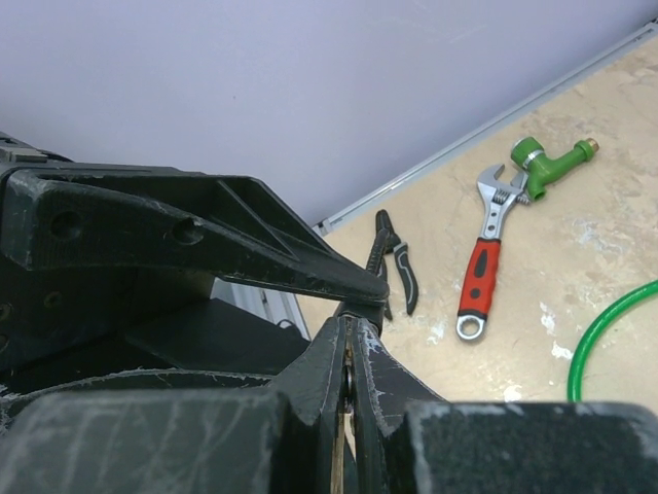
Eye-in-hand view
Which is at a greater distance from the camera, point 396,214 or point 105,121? Point 396,214.
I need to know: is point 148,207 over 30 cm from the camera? No.
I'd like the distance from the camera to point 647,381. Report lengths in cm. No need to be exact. 40 cm.
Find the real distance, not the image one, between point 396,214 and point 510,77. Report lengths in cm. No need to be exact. 29 cm.
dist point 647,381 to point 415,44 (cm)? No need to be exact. 49 cm.
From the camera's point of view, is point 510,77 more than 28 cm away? Yes.
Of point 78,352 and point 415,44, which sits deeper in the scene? Point 415,44.
